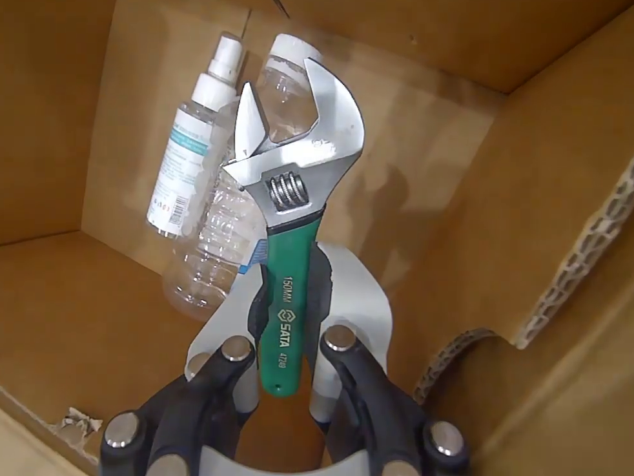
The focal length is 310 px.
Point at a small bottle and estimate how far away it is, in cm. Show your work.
Location: (187, 146)
Edge pixels: (155, 227), (234, 36)
Size in pixels = sqrt((234 - 155)**2 + (227 - 36)**2) = 207 px
Physical size ~ 13.8 cm
Distance = focal length * physical size / size in pixels = 310 * 13.8 / 207 = 20.7 cm
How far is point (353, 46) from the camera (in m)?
0.188
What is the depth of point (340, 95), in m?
0.096
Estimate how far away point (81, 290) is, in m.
0.231
